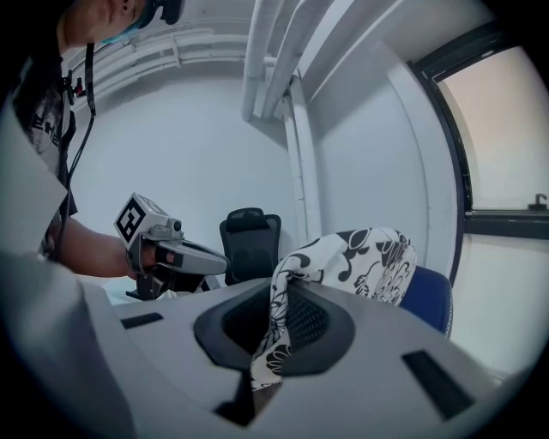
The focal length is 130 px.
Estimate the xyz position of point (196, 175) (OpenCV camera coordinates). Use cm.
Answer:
(-72.2, -37.7, 101.5)

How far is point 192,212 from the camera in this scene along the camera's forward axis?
1.022 m

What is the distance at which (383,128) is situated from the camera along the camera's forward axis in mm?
414

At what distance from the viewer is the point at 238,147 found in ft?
3.644

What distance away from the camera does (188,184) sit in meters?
1.000

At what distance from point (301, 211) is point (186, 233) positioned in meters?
1.000

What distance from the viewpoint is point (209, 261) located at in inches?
6.46

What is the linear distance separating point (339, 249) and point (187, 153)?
138.1 cm

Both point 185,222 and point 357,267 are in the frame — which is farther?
point 185,222

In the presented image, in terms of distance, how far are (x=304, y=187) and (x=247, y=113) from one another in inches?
37.39

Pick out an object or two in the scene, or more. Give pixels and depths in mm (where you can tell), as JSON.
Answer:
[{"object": "chair", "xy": [429, 301]}, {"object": "cushion", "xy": [364, 253], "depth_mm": 103}]

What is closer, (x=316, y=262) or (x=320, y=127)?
(x=316, y=262)

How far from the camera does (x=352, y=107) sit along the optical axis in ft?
1.735

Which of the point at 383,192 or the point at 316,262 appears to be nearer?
the point at 316,262

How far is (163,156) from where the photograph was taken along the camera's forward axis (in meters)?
0.910

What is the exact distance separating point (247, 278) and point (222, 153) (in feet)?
3.668

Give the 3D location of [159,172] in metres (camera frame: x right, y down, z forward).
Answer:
(-1.083, -0.413, 0.910)

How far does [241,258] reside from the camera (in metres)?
0.983
